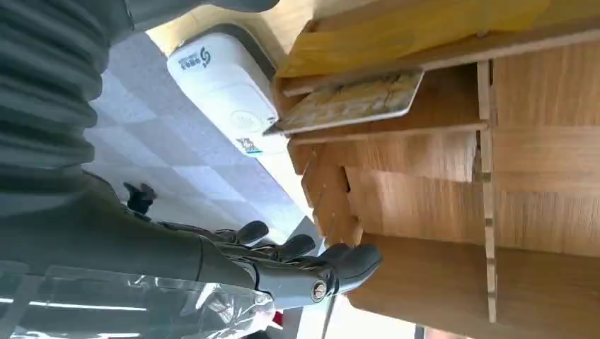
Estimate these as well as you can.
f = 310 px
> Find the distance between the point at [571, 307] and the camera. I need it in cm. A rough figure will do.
17 cm
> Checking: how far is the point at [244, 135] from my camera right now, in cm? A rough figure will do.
29 cm
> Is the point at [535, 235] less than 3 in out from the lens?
No
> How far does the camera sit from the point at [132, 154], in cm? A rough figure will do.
258 cm
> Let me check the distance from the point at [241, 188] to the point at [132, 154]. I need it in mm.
1018 mm
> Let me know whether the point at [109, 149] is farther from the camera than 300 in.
No
